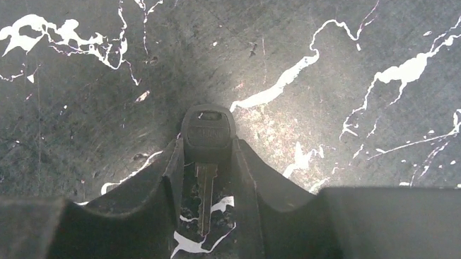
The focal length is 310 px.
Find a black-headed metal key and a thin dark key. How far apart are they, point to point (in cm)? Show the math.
Black-headed metal key: pixel (208, 122), depth ≈ 14.7 cm
Thin dark key: pixel (204, 169), depth ≈ 15.1 cm
Offset in the image plane ≈ 2.4 cm
Depth offset = 15.1 − 14.7 = 0.4 cm
Distance = √(offset in the image plane² + depth offset²) = √(2.4² + 0.4²) = 2.4 cm
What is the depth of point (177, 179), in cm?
12.1
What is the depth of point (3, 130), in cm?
15.2
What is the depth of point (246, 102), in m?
0.154
